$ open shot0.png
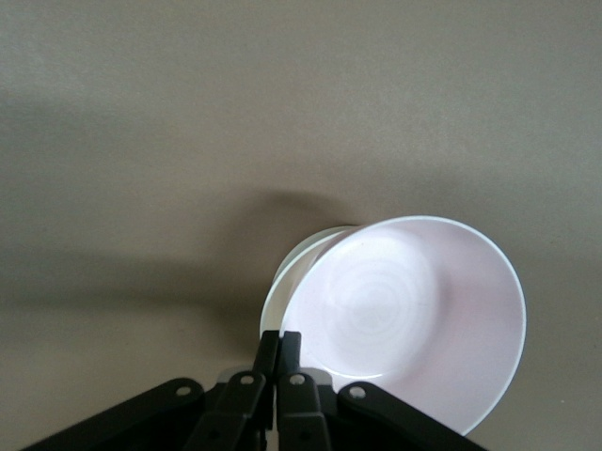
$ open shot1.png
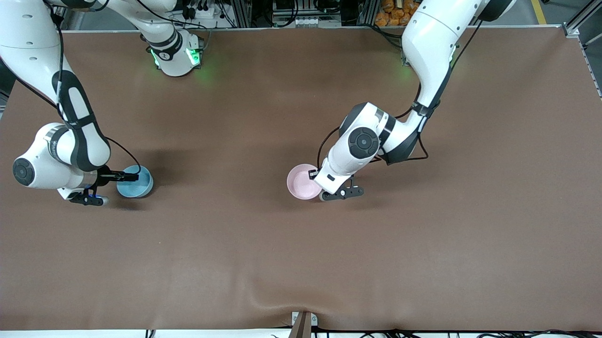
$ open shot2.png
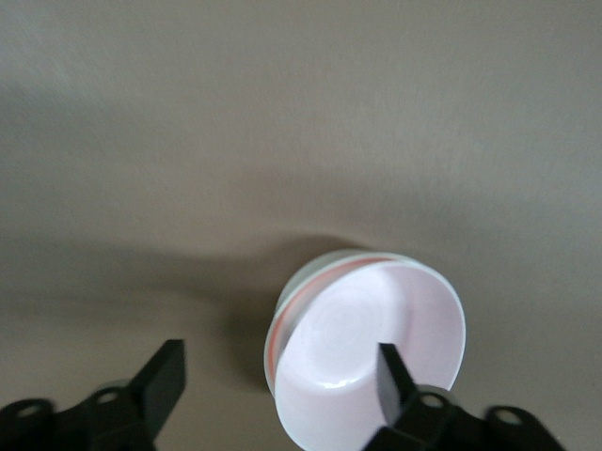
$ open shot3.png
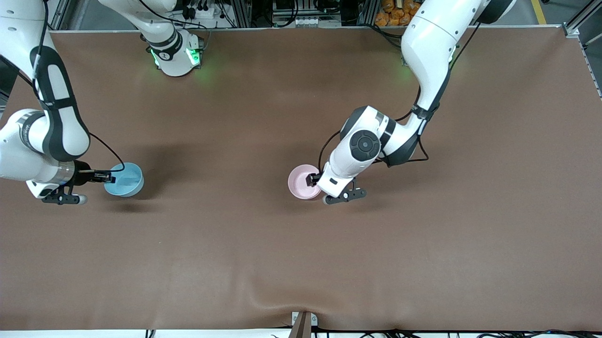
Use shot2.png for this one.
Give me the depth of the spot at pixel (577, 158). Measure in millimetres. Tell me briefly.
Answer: Roughly 240 mm.
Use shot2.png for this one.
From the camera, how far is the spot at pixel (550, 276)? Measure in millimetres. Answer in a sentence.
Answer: Its depth is about 258 mm.
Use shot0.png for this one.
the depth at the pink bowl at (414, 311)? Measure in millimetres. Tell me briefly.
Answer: 198 mm or so.
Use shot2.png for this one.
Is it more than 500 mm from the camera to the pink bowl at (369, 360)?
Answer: Nope.
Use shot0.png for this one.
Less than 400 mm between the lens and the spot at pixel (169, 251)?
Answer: Yep.
